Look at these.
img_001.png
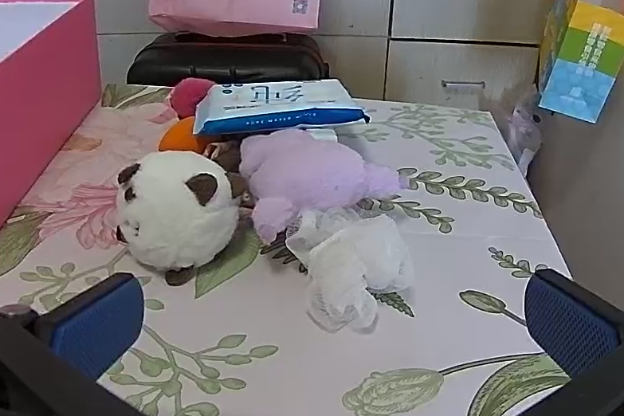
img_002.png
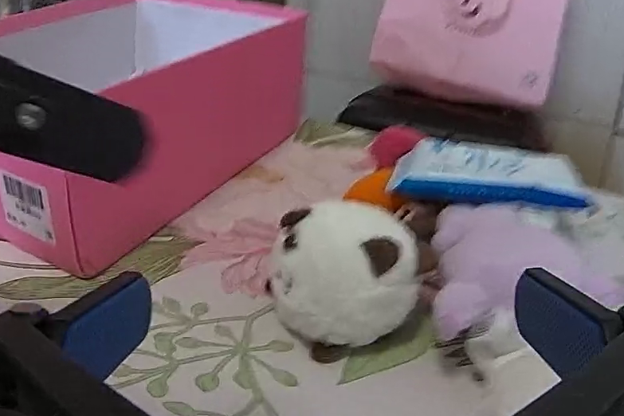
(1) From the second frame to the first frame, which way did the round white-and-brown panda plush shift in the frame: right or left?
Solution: Left
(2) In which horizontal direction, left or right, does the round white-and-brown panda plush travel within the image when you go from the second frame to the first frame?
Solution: Left
